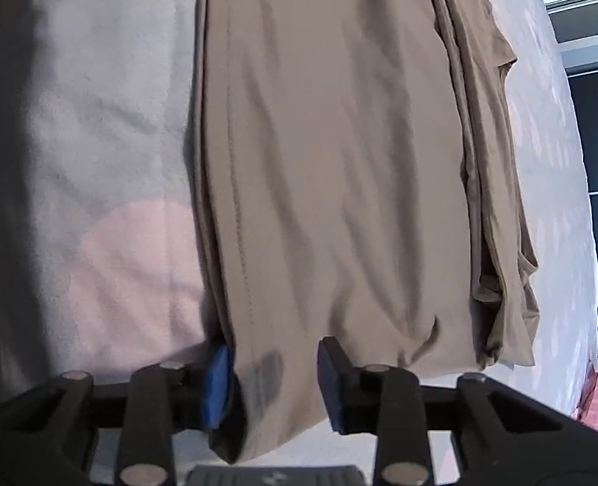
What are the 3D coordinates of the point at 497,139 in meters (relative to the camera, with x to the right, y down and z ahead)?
(0.203, -0.104, 0.414)

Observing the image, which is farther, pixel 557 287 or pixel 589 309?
pixel 589 309

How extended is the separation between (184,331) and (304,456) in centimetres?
9.0

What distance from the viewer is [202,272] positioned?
0.16 meters

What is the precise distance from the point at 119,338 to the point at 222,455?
6.1 cm

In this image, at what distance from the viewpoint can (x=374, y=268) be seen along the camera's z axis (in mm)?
227

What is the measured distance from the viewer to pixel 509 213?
1.345ft

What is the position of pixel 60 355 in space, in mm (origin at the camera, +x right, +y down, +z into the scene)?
(-75, 36, 123)

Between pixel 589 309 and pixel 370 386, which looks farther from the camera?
pixel 589 309

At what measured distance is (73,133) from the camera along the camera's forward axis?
0.13 metres

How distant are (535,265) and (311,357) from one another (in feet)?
1.26

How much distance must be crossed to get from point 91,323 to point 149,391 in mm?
61

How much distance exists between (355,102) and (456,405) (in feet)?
0.60

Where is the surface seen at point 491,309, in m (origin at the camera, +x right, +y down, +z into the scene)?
(0.171, 0.058, 0.367)

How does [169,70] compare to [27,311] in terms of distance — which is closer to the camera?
[27,311]

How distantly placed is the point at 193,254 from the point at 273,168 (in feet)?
0.18

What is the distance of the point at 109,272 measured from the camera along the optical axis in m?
0.14

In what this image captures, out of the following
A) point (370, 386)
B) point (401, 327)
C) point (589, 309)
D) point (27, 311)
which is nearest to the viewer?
point (370, 386)

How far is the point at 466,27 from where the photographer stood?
0.38 meters

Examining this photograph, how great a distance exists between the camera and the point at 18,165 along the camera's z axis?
4.86 inches

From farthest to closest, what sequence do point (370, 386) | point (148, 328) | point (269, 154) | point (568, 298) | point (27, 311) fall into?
1. point (568, 298)
2. point (269, 154)
3. point (148, 328)
4. point (27, 311)
5. point (370, 386)

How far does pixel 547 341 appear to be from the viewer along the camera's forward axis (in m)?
0.61

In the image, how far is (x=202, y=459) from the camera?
0.15 meters
